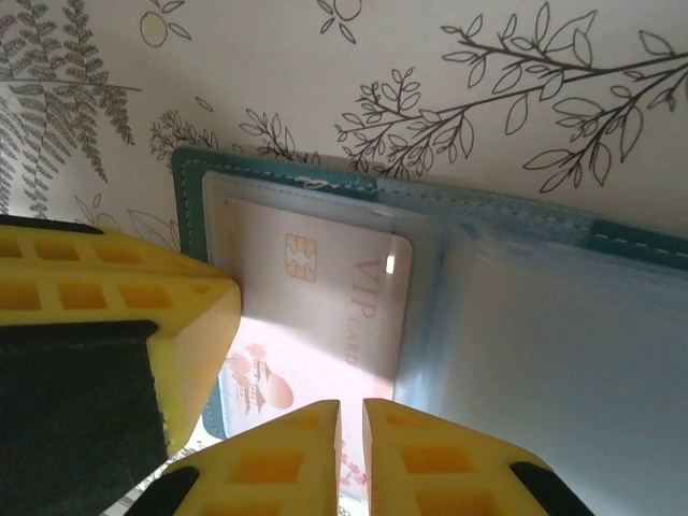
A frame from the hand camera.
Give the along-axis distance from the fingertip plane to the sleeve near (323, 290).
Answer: 2.1 cm
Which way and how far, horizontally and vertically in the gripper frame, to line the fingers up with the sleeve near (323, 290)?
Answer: left: 0.7 cm, up: 2.1 cm
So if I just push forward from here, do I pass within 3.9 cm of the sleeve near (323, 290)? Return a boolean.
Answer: true
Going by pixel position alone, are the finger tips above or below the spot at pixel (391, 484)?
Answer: above
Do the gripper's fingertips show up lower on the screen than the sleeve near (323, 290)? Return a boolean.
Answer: true
